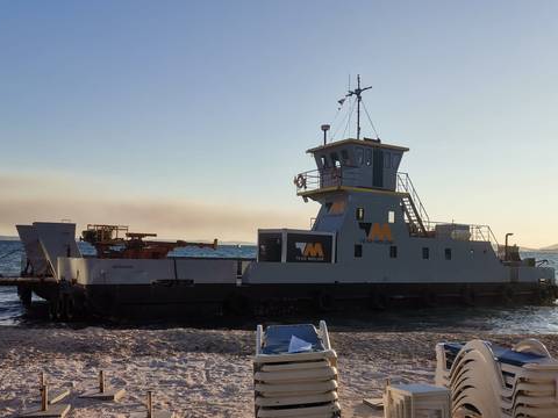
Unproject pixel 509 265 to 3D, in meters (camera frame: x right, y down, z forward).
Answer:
(12.96, 3.17, 30.37)

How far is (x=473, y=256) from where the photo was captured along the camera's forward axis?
27.6 metres

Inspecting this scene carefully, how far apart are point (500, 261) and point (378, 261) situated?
8715 millimetres

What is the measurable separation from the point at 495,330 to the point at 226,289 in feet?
34.8

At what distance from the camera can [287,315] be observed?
22766 millimetres

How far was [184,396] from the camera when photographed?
29.2ft

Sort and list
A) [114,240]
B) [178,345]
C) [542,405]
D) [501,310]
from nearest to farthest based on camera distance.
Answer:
1. [542,405]
2. [178,345]
3. [114,240]
4. [501,310]

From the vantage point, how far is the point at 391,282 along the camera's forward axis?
81.8 ft

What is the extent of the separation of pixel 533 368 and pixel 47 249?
23.8 meters

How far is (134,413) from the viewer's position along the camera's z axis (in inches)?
303

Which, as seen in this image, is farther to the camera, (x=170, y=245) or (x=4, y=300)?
(x=4, y=300)

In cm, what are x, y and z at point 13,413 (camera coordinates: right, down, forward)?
(-372, 287, 782)

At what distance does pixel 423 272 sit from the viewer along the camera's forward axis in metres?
25.9

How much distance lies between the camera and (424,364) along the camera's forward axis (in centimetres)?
1200

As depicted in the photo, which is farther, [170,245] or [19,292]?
[19,292]

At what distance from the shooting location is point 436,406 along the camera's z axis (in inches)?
203

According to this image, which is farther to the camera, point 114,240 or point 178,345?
point 114,240

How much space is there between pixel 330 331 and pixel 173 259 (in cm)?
685

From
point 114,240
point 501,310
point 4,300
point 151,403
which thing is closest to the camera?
point 151,403

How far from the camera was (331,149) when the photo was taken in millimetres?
25913

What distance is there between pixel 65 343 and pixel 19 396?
5.41 meters

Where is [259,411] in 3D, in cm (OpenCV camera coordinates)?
(-18, 198, 535)

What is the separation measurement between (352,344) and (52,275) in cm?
1599
